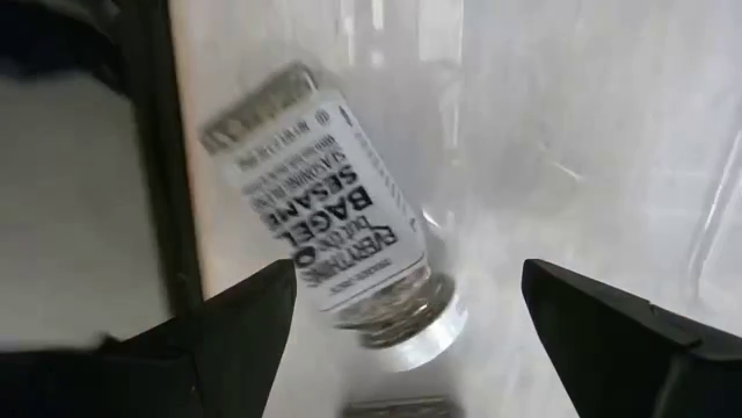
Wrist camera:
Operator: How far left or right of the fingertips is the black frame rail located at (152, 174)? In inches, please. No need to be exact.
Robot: Left: 4 inches.
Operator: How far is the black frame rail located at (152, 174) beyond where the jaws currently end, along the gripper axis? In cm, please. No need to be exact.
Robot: 7 centimetres.
